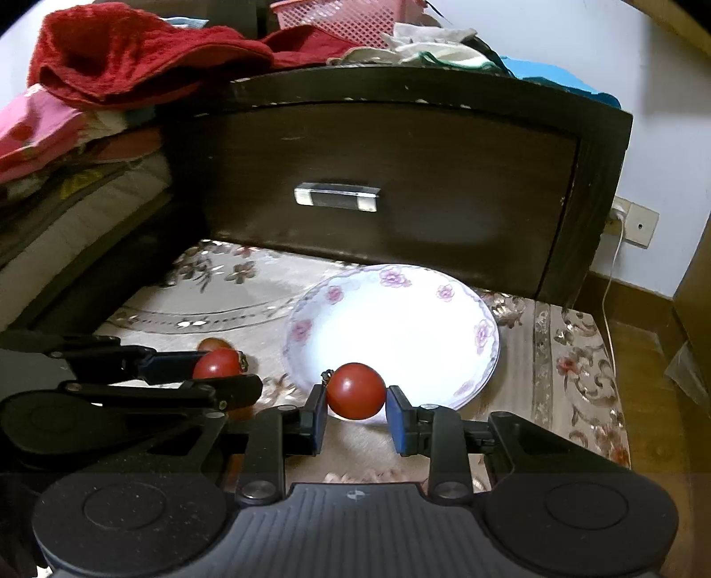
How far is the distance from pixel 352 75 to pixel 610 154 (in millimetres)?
235

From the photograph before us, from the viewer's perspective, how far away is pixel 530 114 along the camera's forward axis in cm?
20.6

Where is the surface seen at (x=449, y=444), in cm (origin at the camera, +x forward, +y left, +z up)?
(7.6, -2.3, -3.3)

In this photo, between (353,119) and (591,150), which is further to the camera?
(353,119)

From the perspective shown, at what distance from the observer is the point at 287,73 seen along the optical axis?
250 mm

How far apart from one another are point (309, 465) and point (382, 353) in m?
0.114

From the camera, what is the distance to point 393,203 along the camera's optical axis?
0.316 m

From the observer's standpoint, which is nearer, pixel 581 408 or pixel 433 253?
pixel 581 408

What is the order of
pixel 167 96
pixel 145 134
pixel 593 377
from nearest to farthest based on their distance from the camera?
pixel 593 377 → pixel 167 96 → pixel 145 134

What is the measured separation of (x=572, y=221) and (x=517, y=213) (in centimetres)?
5.4

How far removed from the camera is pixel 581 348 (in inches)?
10.67

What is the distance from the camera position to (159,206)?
1.338 feet

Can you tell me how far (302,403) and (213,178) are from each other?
30.9 centimetres

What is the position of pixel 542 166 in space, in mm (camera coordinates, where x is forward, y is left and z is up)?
(232, -159, 127)

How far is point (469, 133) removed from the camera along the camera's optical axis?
0.241 metres

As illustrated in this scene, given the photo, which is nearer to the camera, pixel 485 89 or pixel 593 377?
pixel 485 89

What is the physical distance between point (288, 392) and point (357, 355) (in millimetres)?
67

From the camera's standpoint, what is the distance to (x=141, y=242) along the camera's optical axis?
15.13 inches

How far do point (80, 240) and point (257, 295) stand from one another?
24.9 centimetres

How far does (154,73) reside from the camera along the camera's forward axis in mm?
225

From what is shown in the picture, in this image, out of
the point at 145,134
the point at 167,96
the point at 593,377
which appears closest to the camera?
the point at 593,377

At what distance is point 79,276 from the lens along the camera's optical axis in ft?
0.982

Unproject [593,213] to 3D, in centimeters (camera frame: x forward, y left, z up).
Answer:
(23.4, -21.4, 9.1)
